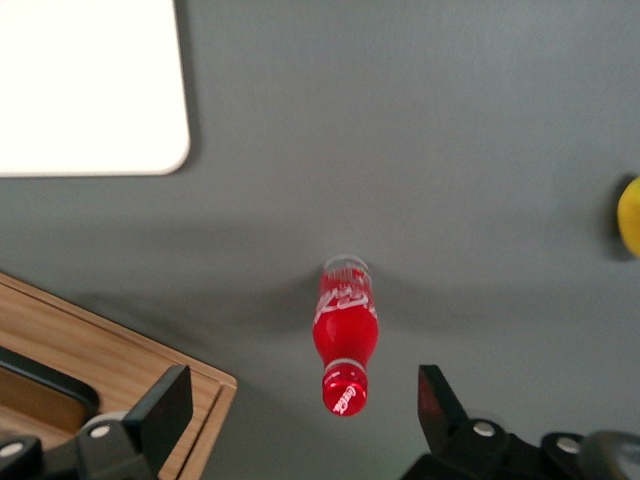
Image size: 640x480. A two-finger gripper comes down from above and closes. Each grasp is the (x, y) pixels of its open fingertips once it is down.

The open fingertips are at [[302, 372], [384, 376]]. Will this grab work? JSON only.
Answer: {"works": true}

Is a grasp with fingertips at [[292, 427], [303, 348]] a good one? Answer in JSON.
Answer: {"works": false, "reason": "misses"}

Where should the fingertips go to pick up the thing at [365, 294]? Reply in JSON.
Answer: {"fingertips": [[312, 351], [380, 364]]}

